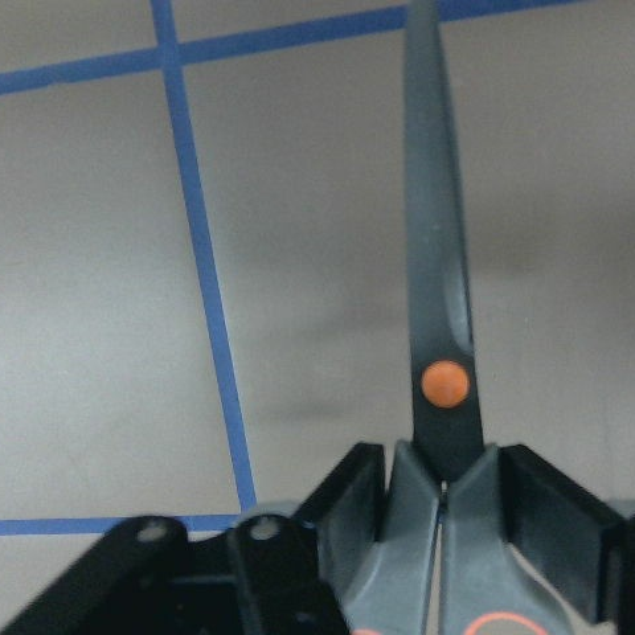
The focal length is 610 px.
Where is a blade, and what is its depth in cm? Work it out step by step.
Pixel: (446, 433)
Edge pixels: (408, 241), (463, 239)
Size in the image = sqrt((463 - 408)**2 + (241 - 239)**2) = 55 px
Real size ~ 1.3 cm
Depth = focal length * real size / size in the image = 610 * 1.3 / 55 = 14.4 cm
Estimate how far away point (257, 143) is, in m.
0.297
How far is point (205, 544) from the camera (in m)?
0.108
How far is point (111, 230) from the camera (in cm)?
31.4
